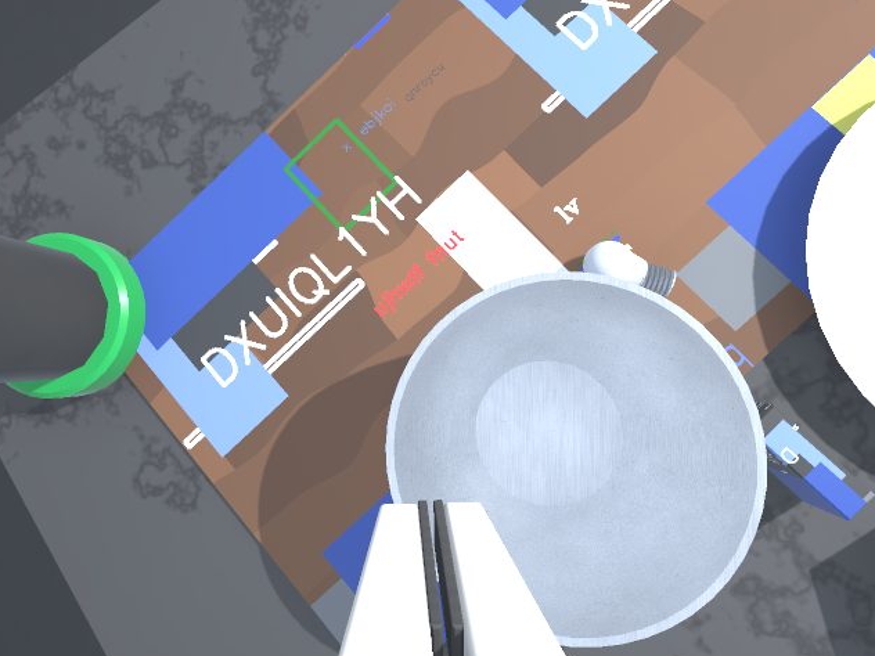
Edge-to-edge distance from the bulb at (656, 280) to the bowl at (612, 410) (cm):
2.2
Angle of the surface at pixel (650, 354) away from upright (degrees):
28
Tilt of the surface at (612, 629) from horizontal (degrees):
85
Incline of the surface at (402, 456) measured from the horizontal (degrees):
81
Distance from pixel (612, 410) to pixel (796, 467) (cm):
7.5
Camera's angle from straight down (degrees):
5
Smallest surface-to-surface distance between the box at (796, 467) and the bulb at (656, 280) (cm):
5.9
